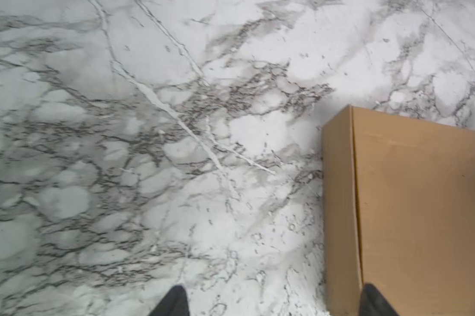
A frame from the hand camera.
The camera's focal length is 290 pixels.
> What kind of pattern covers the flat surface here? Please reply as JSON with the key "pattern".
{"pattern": "marble veining"}
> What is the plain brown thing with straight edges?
A cardboard box
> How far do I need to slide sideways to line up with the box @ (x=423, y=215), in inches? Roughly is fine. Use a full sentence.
The left/right displacement of the box @ (x=423, y=215) relative to the tool tip is 5 inches to the right.
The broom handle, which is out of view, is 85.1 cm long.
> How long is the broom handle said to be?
85.1 cm
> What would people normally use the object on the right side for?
Storing or shipping things
